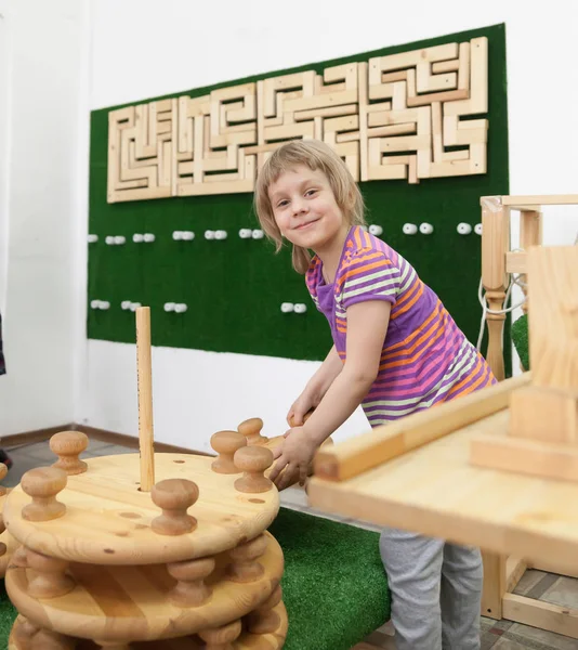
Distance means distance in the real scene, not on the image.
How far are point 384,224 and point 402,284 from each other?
126cm

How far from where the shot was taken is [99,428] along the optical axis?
10.6 ft

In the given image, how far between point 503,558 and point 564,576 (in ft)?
1.06

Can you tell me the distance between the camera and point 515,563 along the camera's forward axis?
5.65 feet

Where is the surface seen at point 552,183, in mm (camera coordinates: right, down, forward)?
(780, -418, 2031)

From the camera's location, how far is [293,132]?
254 cm

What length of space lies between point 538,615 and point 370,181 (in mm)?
1448

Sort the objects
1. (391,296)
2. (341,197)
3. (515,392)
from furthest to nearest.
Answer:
(341,197)
(391,296)
(515,392)

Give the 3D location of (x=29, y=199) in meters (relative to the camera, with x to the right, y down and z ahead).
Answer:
(-1.17, -0.56, 3.09)

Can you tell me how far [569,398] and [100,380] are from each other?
118 inches

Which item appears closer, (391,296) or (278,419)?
(391,296)

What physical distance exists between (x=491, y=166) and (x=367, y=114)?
0.49 meters

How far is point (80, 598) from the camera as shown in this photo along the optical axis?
2.72 ft

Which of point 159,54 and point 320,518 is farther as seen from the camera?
point 159,54

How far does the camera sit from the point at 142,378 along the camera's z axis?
35.8 inches

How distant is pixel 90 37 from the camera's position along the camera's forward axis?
323 cm

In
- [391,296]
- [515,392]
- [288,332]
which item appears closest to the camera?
[515,392]

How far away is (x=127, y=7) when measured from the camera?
307cm

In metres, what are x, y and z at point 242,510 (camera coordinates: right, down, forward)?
(-0.06, 0.23, 0.87)

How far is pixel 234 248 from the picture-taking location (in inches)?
109

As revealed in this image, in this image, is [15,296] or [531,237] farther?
[15,296]

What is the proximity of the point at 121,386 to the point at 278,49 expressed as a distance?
1.61m

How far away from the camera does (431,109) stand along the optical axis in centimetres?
222
